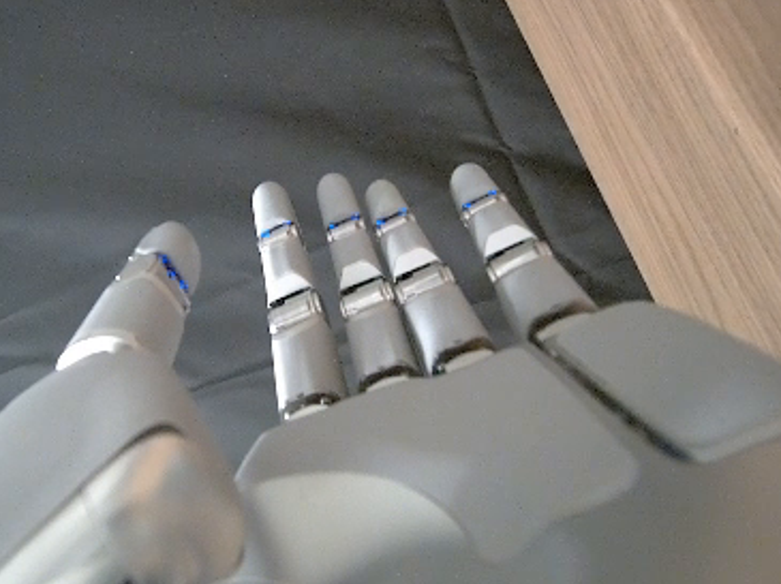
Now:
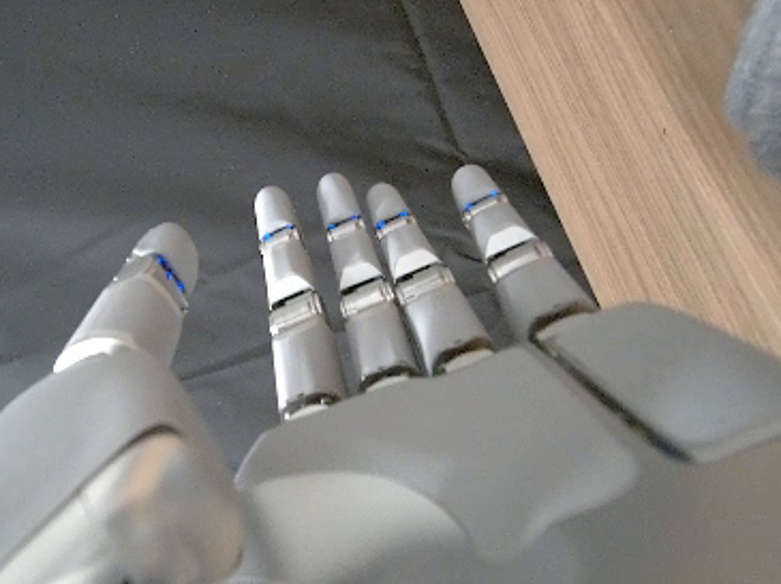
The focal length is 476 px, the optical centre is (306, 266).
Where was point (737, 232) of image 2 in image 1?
out of view
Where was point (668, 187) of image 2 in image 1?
[738, 186]
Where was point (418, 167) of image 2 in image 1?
[461, 163]
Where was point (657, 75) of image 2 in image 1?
[729, 74]
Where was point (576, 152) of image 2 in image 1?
[632, 148]
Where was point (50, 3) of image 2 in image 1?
[86, 9]
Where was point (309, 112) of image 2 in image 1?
[348, 110]
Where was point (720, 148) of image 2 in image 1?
out of view
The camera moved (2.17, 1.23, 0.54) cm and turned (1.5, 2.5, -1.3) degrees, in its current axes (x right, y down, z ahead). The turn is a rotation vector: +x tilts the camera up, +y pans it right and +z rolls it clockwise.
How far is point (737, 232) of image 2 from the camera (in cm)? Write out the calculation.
Same point in image 1: out of view, so can't triangulate
Estimated depth ≈ 21.3 cm
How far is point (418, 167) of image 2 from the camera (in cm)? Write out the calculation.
Same point in image 1: (461, 163)
Lens distortion: small, but non-square pixels can throw off triangulation
Estimated depth ≈ 45.3 cm
